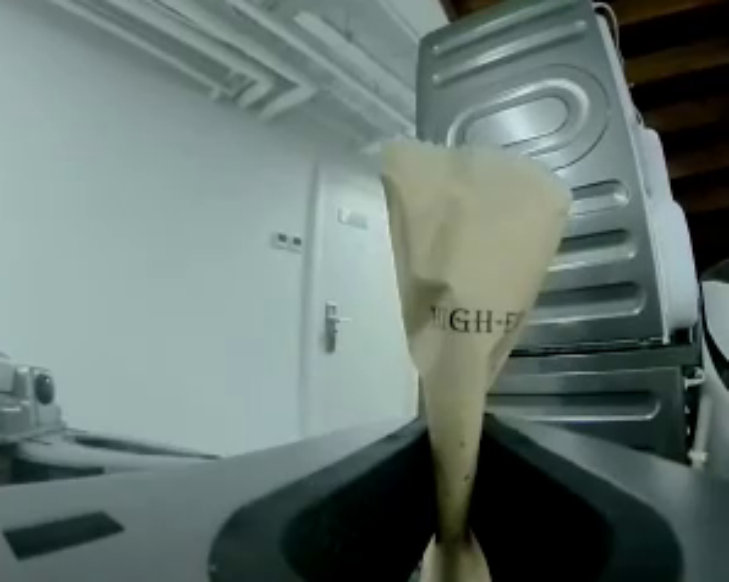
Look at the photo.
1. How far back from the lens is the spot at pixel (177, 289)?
1.81m
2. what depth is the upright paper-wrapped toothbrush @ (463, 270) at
0.08m
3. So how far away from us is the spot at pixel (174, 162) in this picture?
1.80m
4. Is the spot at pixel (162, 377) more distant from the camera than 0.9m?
yes
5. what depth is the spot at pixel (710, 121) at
1.08m
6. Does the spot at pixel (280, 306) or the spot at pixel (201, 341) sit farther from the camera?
the spot at pixel (280, 306)
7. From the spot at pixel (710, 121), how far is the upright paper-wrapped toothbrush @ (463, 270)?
1.97m
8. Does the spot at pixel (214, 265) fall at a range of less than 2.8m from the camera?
yes
